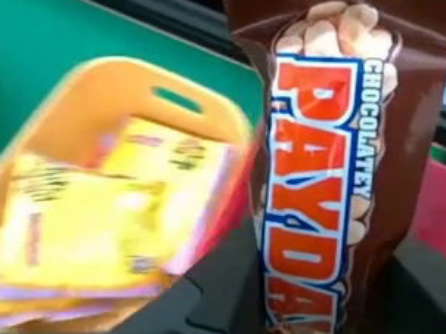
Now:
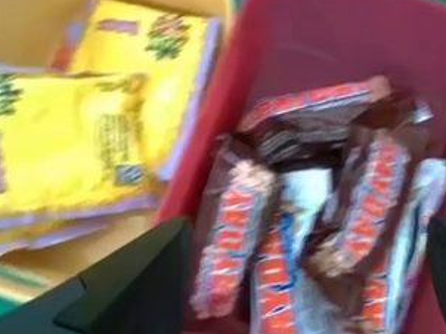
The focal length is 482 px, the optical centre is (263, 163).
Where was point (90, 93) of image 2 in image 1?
[122, 192]
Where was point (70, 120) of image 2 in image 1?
[102, 212]
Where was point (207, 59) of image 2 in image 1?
[218, 176]
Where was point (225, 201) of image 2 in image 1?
hidden
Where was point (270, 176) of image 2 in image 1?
hidden
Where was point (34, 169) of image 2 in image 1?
[66, 249]
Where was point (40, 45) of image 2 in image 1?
[76, 148]
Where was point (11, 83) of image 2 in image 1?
[62, 175]
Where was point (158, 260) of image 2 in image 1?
on the gripper
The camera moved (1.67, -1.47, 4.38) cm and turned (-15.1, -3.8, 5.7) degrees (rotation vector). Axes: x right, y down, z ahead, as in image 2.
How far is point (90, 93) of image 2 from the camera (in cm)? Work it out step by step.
Same point in image 1: (122, 192)
Lens distortion: small
Corrected for the turn = (122, 192) rotated by (15.1, 3.8, -5.7) degrees = (152, 77)
Disparity in x = 152 - 90 = 62 px
Pixels from centre = 152 - 263 = -111 px
Depth = (focal length · move right - pixels from centre · move ahead) / disparity = (482 · 1.67 - (-111) · 4.38) / 62 = (804.94 - (-486.18)) / 62 = 1291.12 / 62 = 20.8 cm
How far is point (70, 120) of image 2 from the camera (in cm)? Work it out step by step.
Same point in image 1: (102, 212)
Lens distortion: small
Corrected for the turn = (102, 212) rotated by (15.1, 3.8, -5.7) degrees = (136, 99)
Disparity in x = 136 - 70 = 66 px
Pixels from centre = 136 - 263 = -127 px
Depth = (focal length · move right - pixels from centre · move ahead) / disparity = (482 · 1.67 - (-127) · 4.38) / 66 = (804.94 - (-556.26)) / 66 = 1361.2 / 66 = 20.6 cm
